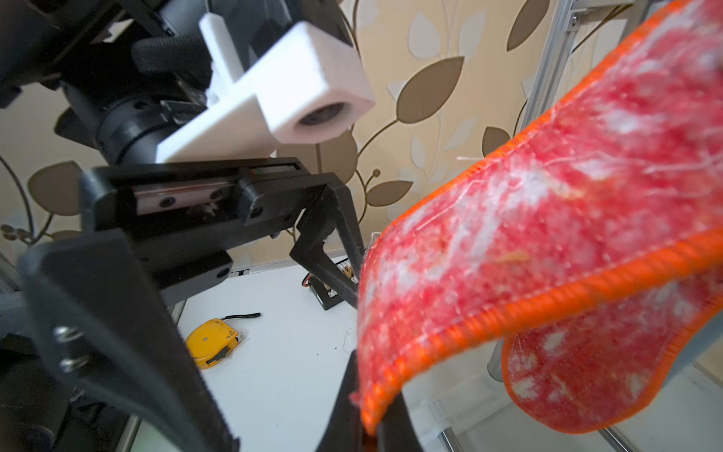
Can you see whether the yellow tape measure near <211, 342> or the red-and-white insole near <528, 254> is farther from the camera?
The yellow tape measure is deeper.
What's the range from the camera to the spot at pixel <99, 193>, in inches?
I'd say 3.7 inches.
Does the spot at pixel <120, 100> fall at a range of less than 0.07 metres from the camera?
no
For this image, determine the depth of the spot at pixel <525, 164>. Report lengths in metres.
Around 0.070 metres.
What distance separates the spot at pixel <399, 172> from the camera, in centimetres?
I'd estimate 55.0 centimetres.
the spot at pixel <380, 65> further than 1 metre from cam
no
